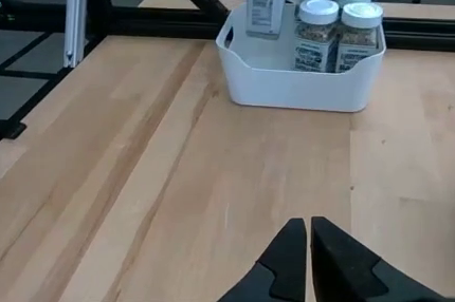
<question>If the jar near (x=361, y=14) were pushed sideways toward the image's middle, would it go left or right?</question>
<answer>left</answer>
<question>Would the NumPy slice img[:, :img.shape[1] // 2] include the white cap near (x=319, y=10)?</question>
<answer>no</answer>
